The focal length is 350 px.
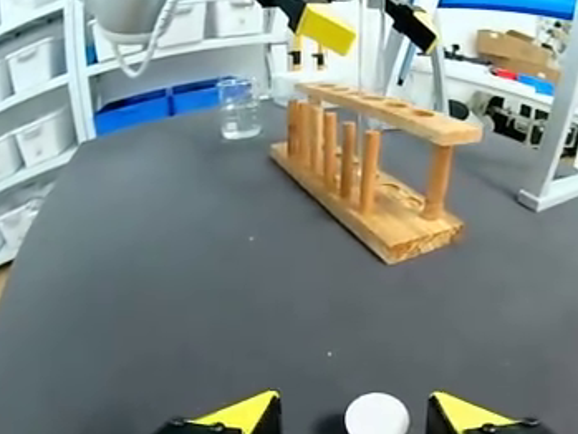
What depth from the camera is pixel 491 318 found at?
162 millimetres

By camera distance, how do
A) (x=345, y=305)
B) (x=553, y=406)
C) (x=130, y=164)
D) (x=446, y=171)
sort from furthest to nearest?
(x=130, y=164) > (x=446, y=171) > (x=345, y=305) > (x=553, y=406)

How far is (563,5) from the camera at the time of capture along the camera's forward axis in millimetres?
218

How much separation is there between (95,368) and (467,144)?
496 millimetres

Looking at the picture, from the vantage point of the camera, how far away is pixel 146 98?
81.67 inches

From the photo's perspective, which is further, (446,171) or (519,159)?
(519,159)

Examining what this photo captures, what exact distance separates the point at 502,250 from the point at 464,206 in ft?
0.234

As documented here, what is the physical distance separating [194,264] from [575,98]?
345 millimetres

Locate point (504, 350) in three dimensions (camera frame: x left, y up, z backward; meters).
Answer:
(-0.107, -0.065, -0.141)

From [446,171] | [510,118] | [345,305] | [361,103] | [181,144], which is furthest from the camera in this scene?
[510,118]

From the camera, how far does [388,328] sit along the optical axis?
0.545 ft

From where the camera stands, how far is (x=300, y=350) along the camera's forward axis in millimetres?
160

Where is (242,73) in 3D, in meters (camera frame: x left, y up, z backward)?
(0.356, 1.007, -2.312)

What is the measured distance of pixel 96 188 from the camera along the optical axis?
0.394 m

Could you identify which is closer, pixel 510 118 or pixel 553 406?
pixel 553 406

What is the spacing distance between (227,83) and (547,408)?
511 mm

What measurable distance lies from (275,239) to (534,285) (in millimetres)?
181

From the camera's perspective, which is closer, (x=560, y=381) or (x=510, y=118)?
(x=560, y=381)

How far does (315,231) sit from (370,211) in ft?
0.140

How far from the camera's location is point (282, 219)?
277mm

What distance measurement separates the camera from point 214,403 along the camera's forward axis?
13.7 cm

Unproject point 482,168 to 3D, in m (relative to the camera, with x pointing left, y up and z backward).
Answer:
(-0.224, 0.065, -0.365)

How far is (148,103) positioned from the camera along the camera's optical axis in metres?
1.635
